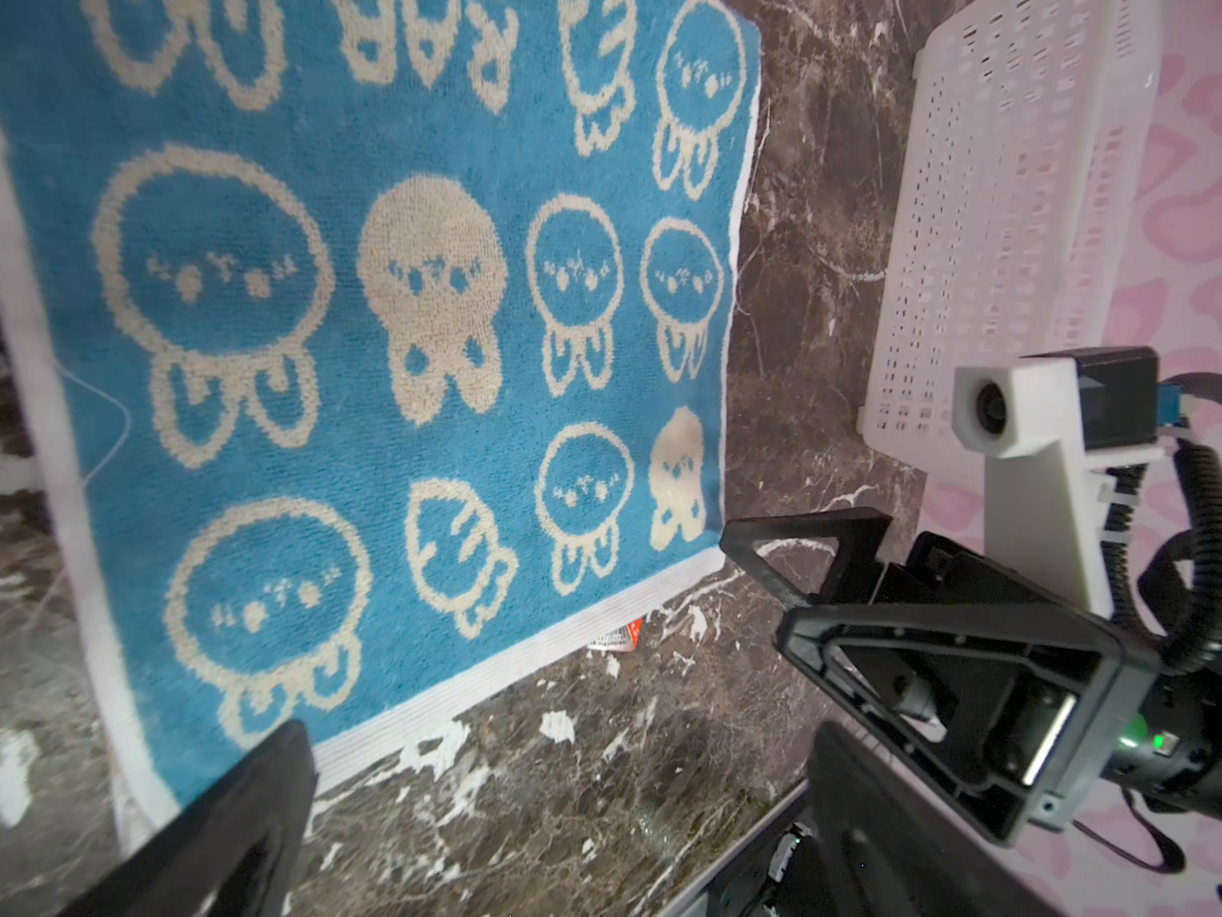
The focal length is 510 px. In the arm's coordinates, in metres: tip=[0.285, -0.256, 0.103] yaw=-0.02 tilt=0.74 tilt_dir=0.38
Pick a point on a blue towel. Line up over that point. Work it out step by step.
Blue towel: pixel (357, 237)
Spot straight below the gripper: (359, 584)
Gap right in the picture ≈ 0.005 m
Gap up in the picture ≈ 0.097 m
Picture right, in the arm's axes = (cos(yaw), sin(yaw)) = (cos(-0.02), sin(-0.02)) = (1.000, -0.020)
Picture up, in the arm's axes = (-sin(yaw), cos(yaw)) = (0.020, 1.000)
Move = gap right * picture right + gap up * picture up = 0.005 * (1.000, -0.020) + 0.097 * (0.020, 1.000) = (0.007, 0.097) m
Target = tip + move = (0.285, -0.256) + (0.007, 0.097) = (0.292, -0.159) m
Distance to move = sqrt(0.007^2 + 0.097^2) = 0.097 m
Already lined up (within 0.02 m)? 0.097 >= 0.02, so no
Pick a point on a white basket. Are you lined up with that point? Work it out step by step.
White basket: pixel (1035, 74)
Spot straight below the gripper: (359, 584)
Gap right in the picture ≈ 0.384 m
Gap up in the picture ≈ 0.218 m
Picture right, in the arm's axes = (cos(yaw), sin(yaw)) = (cos(-0.02), sin(-0.02)) = (1.000, -0.020)
Picture up, in the arm's axes = (-sin(yaw), cos(yaw)) = (0.020, 1.000)
Move = gap right * picture right + gap up * picture up = 0.384 * (1.000, -0.020) + 0.218 * (0.020, 1.000) = (0.388, 0.210) m
Target = tip + move = (0.285, -0.256) + (0.388, 0.210) = (0.673, -0.046) m
Distance to move = sqrt(0.388^2 + 0.210^2) = 0.441 m
Lined up (within 0.02 m)? 0.441 >= 0.02, so no
